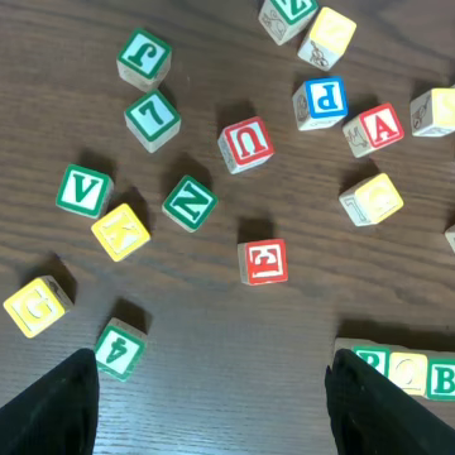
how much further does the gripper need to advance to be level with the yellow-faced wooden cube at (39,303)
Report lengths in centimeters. 15.2
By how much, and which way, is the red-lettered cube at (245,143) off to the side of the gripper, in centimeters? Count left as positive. -2.6
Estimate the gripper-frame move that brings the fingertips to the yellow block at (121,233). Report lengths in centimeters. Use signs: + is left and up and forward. [6.1, -5.6, 18.2]
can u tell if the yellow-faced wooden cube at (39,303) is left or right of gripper left
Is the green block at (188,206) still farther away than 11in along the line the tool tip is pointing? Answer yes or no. No.
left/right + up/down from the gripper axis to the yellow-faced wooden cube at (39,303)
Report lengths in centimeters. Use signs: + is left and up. [11.4, -9.4]
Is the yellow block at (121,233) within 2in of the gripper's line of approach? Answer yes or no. No.
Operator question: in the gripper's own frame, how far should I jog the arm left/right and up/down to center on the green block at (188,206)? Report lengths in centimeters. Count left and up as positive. [1.5, -4.2]
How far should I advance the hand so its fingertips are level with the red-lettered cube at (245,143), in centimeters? 22.5
